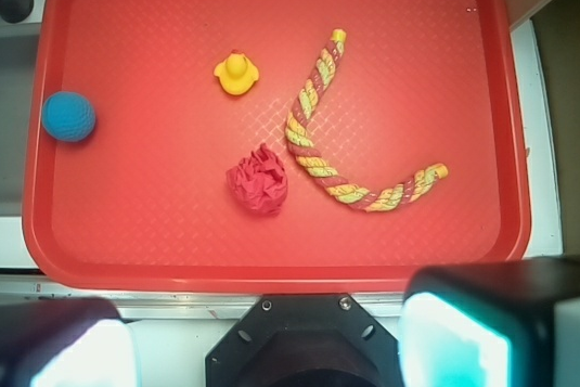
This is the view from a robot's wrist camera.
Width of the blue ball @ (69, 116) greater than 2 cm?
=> yes
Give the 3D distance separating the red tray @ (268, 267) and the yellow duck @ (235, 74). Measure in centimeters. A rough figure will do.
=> roughly 15 cm
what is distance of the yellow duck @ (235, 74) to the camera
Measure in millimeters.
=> roughly 284 mm
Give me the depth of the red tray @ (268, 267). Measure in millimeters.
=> roughly 280 mm
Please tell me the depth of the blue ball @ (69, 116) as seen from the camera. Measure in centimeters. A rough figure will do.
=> roughly 27 cm
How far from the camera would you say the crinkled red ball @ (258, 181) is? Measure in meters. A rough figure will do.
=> roughly 0.26 m
